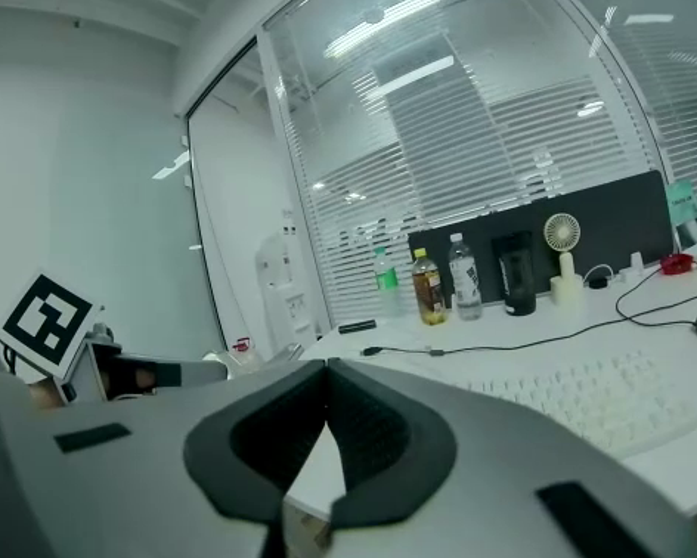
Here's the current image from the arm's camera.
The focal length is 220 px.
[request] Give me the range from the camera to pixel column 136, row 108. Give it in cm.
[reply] 87.8 cm
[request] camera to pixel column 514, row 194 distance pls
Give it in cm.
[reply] 55.2 cm
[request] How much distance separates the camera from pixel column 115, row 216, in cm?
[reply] 83.7 cm
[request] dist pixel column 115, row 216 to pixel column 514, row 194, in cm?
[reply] 181.1 cm
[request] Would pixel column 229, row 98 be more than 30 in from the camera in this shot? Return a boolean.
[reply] true
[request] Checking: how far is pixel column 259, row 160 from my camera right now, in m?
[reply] 2.260 m
